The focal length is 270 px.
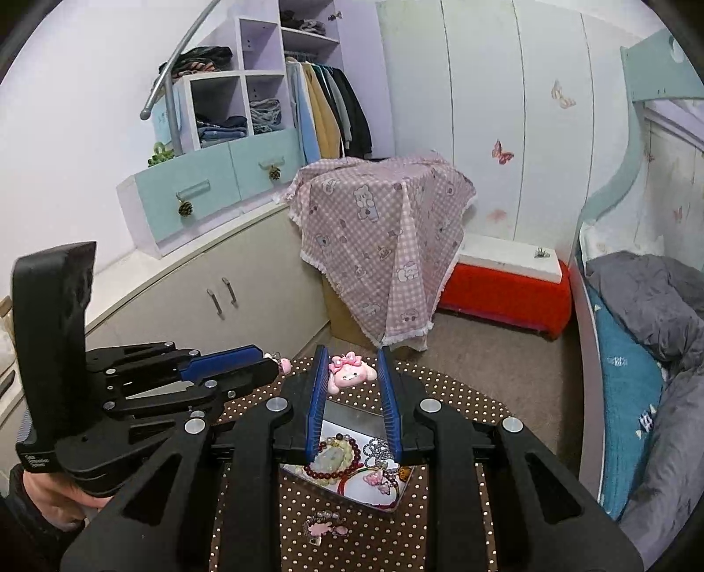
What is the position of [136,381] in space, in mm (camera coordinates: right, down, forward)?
(-135, 60, 124)

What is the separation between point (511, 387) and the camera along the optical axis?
1.003 m

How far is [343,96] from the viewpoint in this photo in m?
1.135

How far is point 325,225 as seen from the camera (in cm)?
105.6

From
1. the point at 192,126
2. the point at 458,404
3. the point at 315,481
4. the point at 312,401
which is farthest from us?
the point at 192,126

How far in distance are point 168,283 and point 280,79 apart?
0.957 m

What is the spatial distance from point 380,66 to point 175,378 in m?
1.599

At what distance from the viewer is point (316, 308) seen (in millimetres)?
1312

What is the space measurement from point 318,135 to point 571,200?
1.322 meters

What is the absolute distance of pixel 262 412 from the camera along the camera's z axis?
0.070 meters

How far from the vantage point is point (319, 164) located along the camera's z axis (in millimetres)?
1050

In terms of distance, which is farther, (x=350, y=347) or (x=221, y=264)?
(x=350, y=347)

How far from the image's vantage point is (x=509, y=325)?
4.317 feet

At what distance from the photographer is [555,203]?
1089 mm

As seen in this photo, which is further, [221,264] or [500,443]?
[221,264]

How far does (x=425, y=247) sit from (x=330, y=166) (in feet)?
1.716

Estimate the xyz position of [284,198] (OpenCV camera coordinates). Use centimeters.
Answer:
(-25.9, -34.4, 100.2)

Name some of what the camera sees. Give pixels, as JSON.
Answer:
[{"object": "pink bow-topped charm", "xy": [350, 372]}]
